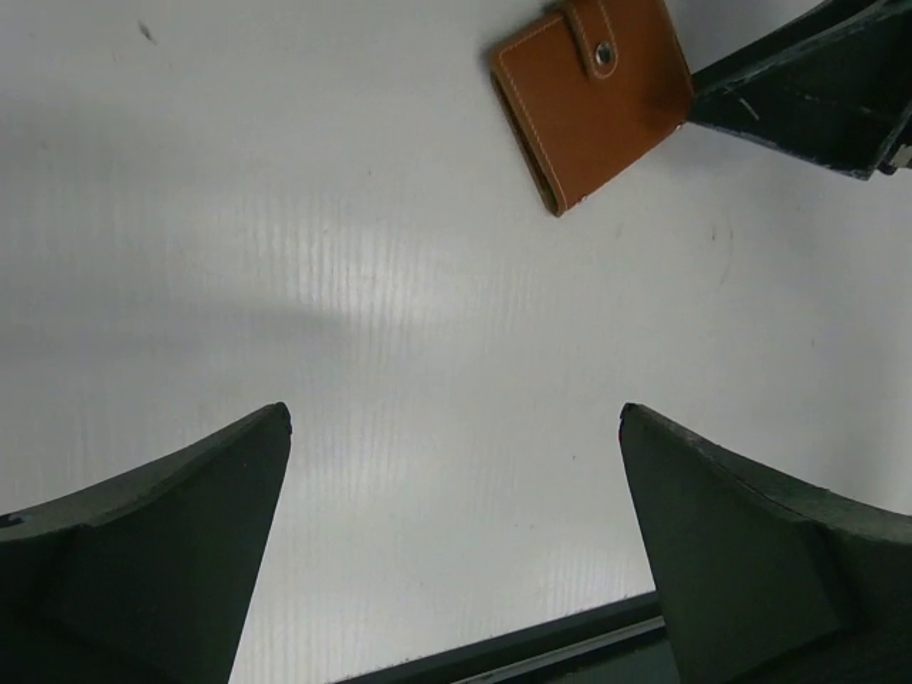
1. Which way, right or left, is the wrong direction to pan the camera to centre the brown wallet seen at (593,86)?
left
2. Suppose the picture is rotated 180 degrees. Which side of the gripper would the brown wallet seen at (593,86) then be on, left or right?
left
